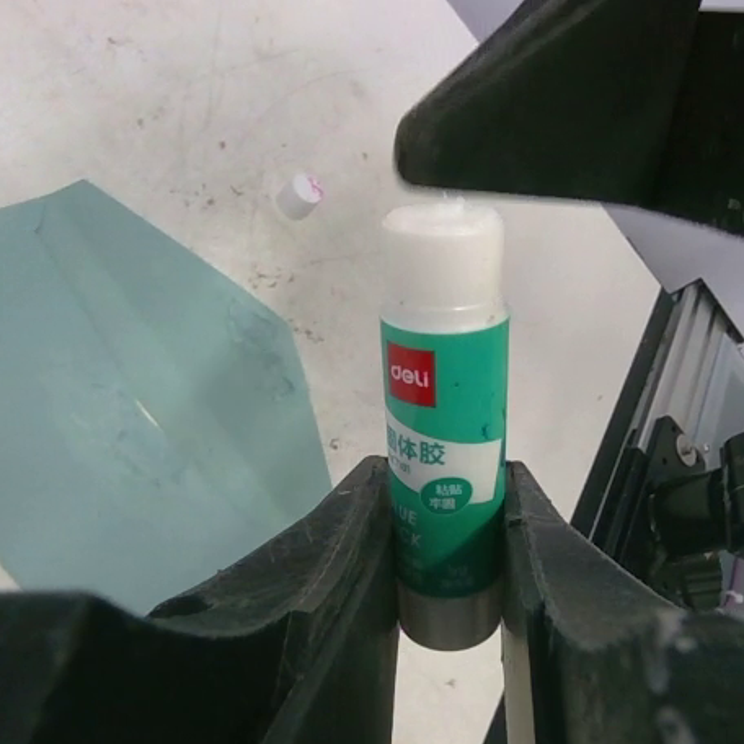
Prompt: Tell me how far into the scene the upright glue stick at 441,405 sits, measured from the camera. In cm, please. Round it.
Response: I'd estimate 10 cm.

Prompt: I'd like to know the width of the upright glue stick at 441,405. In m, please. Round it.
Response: Maybe 0.02 m.

